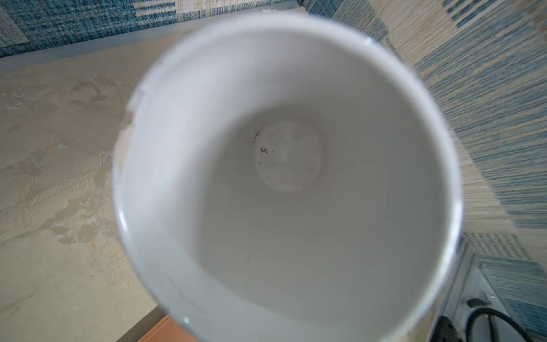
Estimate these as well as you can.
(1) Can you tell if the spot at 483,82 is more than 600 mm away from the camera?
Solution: no
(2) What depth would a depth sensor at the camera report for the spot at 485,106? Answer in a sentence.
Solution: From where the picture was taken, the spot at 485,106 is about 366 mm away.
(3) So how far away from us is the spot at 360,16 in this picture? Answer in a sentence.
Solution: The spot at 360,16 sits 453 mm from the camera.
